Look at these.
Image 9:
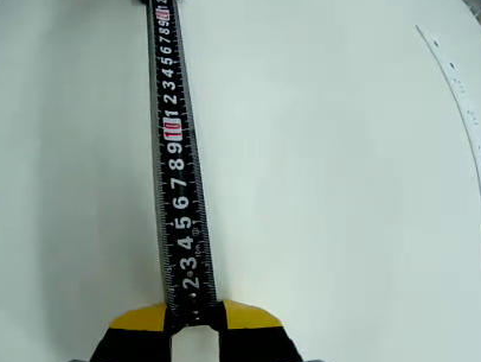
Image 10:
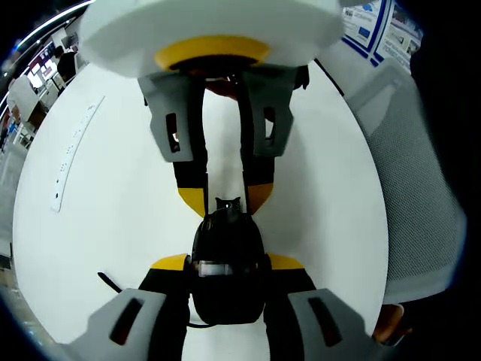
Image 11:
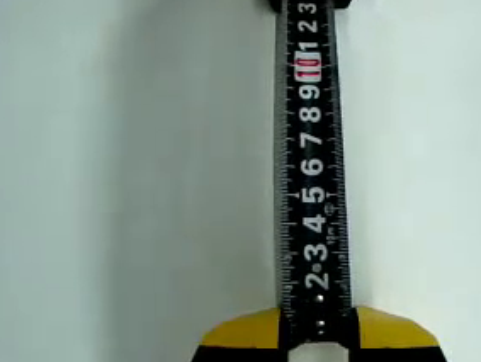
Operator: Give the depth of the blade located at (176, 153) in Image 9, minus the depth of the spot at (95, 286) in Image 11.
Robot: -33mm
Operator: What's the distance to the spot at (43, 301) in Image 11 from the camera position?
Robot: 160mm
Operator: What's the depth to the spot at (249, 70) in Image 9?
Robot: 158mm
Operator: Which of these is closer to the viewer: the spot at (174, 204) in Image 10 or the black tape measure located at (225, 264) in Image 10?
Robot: the black tape measure located at (225, 264) in Image 10
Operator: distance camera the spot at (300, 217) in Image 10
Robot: 167mm
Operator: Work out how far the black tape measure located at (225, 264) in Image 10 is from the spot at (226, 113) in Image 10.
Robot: 205mm
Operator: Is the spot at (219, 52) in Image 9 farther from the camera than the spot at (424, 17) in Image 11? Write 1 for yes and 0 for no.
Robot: 1
